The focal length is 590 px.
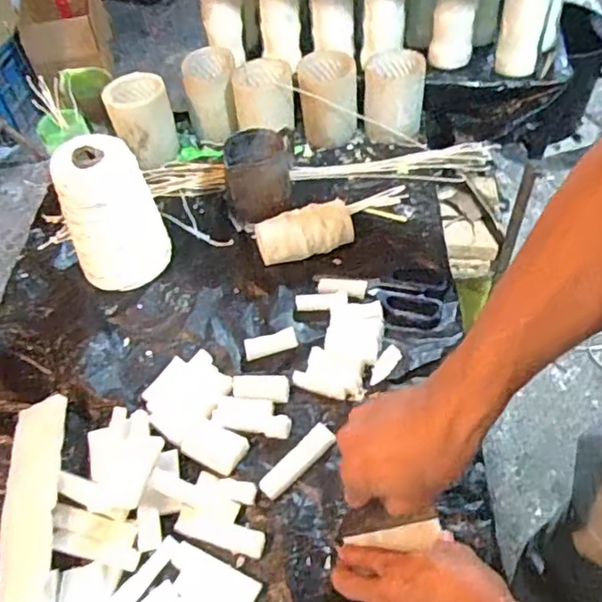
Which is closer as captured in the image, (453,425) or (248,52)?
(453,425)

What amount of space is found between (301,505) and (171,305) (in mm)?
314

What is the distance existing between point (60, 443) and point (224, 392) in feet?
0.611

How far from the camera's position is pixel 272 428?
2.118 feet

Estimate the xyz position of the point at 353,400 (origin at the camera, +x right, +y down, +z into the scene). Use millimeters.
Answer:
(60, 112, 659)

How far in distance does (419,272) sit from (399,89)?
0.947 feet

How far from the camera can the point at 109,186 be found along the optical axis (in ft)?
2.258

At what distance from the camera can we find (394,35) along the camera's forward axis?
0.893 meters

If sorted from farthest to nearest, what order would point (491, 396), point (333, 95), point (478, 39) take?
point (478, 39) > point (333, 95) > point (491, 396)

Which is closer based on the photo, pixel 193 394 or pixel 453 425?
pixel 453 425

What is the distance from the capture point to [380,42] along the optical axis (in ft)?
2.937

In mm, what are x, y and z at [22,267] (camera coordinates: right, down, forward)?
(-392, -47, 826)

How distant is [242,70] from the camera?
88.1 cm

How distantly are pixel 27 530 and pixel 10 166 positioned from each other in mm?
2177

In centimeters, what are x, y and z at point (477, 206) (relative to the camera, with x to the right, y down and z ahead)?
(38.5, -20.6, 127.6)

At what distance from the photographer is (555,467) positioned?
132.3cm

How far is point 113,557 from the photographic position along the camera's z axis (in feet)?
1.841

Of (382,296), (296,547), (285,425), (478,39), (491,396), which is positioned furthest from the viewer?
(478,39)

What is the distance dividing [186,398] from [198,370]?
0.038 meters

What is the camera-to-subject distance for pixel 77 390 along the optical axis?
0.680 metres

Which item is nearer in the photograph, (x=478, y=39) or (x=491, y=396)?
(x=491, y=396)

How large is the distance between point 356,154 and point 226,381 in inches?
17.59

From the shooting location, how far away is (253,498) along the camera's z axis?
0.602 metres
